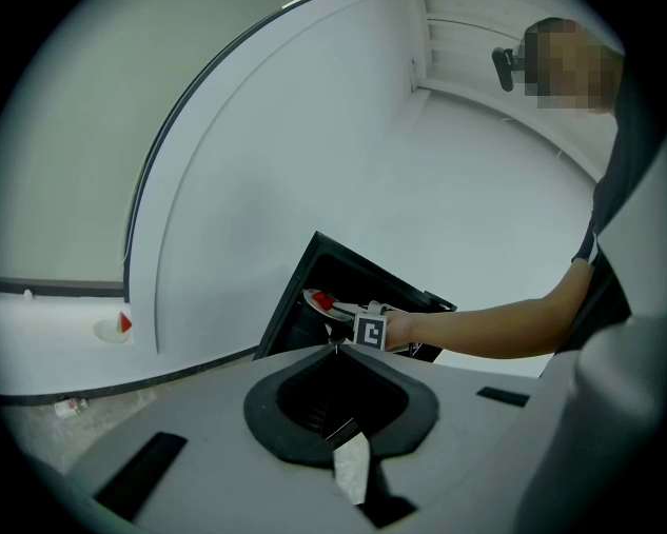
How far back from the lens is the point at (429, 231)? approximately 93 cm
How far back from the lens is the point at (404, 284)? approximately 35 cm
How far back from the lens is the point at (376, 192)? approximately 105 cm
